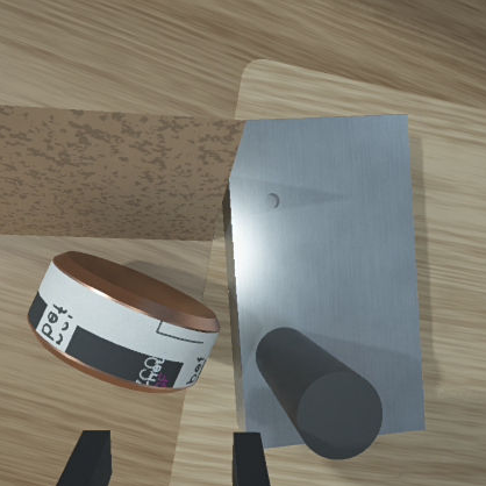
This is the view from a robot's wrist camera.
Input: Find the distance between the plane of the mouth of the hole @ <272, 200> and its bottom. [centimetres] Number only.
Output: 0.6
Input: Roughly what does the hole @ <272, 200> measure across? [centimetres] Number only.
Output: 0.8
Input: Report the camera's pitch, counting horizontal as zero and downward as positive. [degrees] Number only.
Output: 80
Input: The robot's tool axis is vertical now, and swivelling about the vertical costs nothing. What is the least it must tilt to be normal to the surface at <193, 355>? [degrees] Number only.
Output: 50
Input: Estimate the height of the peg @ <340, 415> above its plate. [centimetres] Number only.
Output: 6.9
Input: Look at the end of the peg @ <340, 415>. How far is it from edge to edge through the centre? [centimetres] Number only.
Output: 3.1
